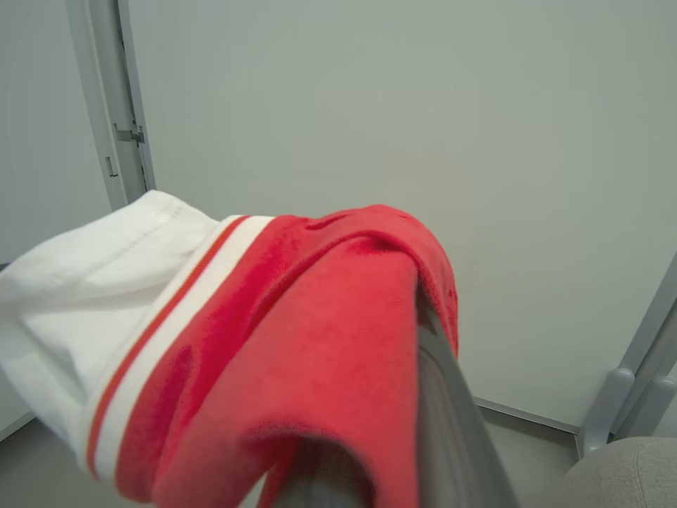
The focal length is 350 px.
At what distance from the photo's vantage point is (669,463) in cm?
26.3

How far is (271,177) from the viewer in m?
0.700

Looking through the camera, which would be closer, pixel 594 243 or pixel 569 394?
pixel 594 243

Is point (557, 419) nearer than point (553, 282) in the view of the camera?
No

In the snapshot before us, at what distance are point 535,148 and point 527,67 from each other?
0.355ft

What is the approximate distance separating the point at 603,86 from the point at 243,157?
0.605 m

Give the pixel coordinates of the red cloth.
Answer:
[326,331]

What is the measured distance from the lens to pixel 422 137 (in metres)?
0.549

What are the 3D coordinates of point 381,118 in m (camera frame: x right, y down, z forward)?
(0.070, -0.219, 0.568)

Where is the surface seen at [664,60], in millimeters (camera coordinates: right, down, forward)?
(404, -245, 381)

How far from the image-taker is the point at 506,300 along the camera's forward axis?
576mm

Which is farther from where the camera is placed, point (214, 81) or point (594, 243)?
point (214, 81)

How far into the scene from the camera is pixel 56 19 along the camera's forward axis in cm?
57.7

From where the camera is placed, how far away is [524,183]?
50.5 centimetres

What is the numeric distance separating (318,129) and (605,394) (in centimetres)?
69.8

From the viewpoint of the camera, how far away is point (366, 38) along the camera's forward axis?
53.2 cm

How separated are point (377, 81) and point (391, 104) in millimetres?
39

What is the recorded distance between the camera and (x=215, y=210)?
796 millimetres
